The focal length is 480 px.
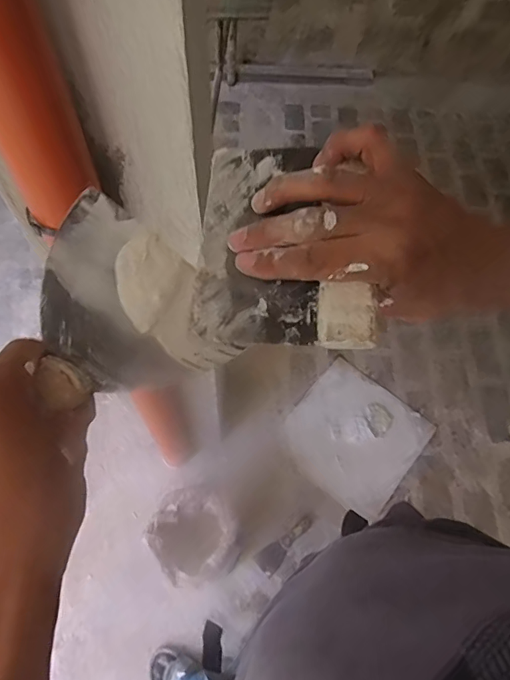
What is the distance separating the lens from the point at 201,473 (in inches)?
55.55

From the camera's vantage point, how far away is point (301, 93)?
2.140 m

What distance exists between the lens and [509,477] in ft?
5.070

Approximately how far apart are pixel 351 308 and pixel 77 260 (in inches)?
6.61

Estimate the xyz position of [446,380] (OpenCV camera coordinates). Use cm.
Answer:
(65.0, 13.7, 162.9)

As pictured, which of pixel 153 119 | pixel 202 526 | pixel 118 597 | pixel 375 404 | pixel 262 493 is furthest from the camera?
pixel 375 404

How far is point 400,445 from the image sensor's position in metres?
1.545

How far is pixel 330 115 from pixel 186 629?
81.76 inches

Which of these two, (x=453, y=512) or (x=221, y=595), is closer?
(x=221, y=595)

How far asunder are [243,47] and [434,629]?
241.6 cm

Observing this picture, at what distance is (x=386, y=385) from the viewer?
160.3 cm

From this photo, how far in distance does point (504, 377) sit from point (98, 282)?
1708 millimetres

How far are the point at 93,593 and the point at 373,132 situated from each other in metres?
1.357

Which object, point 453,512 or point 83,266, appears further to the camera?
point 453,512

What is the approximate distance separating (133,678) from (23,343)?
4.191 feet

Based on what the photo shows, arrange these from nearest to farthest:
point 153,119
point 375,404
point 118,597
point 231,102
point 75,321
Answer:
point 75,321 → point 153,119 → point 118,597 → point 375,404 → point 231,102

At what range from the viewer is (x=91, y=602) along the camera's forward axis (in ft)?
4.140

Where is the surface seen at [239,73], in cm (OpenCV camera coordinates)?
(-7.2, -123.2, 221.6)

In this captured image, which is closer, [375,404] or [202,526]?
[202,526]

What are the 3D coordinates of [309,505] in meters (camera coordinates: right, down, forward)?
(0.163, 0.498, 1.441)

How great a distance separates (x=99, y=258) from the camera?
0.971 ft

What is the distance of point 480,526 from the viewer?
1481mm

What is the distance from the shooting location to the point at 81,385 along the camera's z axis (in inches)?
10.80
